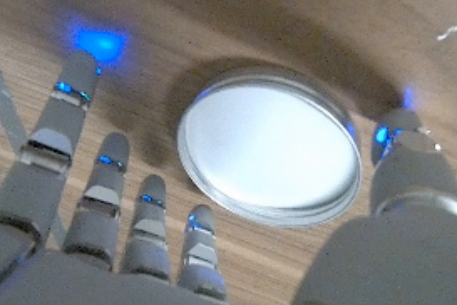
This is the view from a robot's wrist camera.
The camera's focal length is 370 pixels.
Q1. What's the jar lid at 268,148's width?
[1] 81mm
[2] 149mm
A1. [1]

